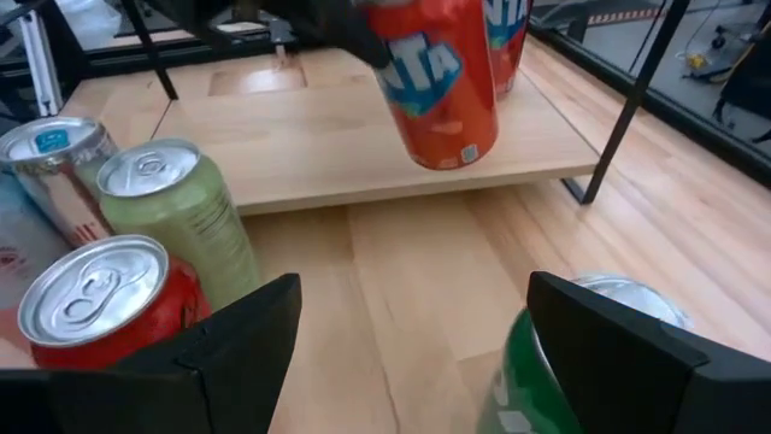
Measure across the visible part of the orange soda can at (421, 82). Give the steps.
Actual size: about 6.1 cm
Opposite edges: (382, 88), (490, 74)
Size in the image = sqrt((490 - 382)^2 + (88 - 74)^2) = 109 px
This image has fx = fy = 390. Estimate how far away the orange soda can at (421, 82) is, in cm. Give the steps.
Distance = focal length * actual size / size in the image = 390 * 6.1 / 109 = 21.8 cm
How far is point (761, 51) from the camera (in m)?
1.75
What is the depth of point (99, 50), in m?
0.62
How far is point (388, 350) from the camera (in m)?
0.26
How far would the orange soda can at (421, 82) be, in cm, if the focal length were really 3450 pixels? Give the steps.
Distance = focal length * actual size / size in the image = 3450 * 6.1 / 109 = 193.1 cm
